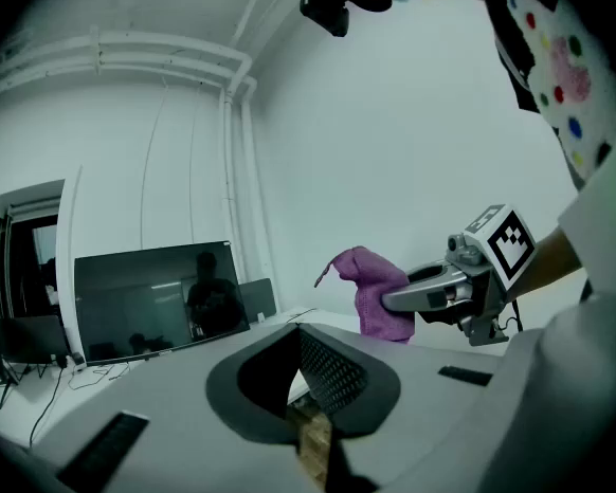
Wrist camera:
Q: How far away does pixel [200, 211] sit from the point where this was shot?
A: 91.5 centimeters
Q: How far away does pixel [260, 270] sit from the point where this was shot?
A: 106.1 centimeters
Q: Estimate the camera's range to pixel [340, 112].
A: 82.0 centimeters
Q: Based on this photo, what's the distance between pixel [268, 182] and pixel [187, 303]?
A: 112.8 centimeters
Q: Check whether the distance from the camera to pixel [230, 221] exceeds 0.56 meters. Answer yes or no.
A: Yes
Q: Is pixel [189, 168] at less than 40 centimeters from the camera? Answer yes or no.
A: No
